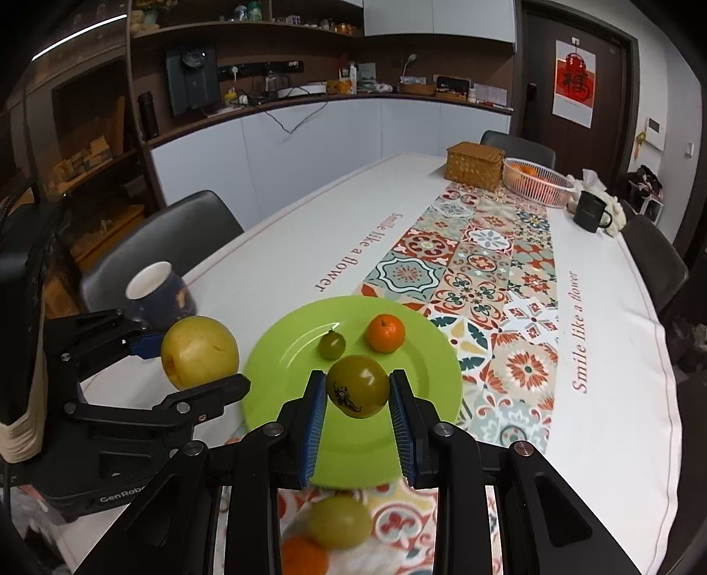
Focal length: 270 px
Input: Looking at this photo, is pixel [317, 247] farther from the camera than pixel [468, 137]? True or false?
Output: false
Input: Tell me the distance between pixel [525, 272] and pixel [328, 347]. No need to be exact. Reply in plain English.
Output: I'd say 35 cm.
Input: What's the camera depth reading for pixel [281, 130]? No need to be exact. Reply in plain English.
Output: About 100 cm from the camera.
